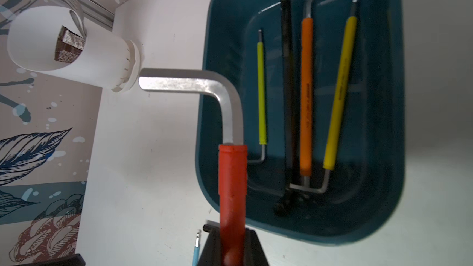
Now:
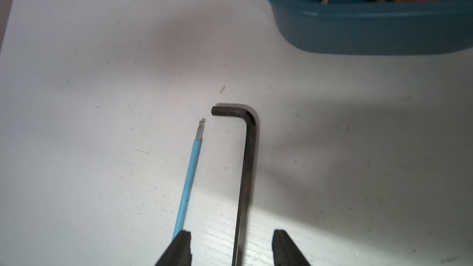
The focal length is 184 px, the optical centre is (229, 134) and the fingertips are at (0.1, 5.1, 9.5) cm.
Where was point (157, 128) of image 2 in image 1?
[175, 231]
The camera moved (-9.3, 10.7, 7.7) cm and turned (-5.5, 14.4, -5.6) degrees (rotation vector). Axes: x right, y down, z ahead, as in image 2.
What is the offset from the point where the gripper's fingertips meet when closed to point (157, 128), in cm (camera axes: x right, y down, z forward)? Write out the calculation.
In image 1: (175, 231)
Lens distortion: small, but non-square pixels can throw off triangulation
Estimated depth ≈ 18.9 cm
Right of the camera = (x - centre x) × depth / focal length = (157 - 229) × 18.9 / 184 = -7.4 cm
Down from the camera = (y - centre y) × depth / focal length = (128 - 134) × 18.9 / 184 = -0.6 cm
Offset = (right, down, depth) - fingertips = (-7.4, -0.6, 18.9) - (0.1, 5.1, 9.5) = (-7.5, -5.7, 9.4) cm
Would closing now pinch that exact spot? no
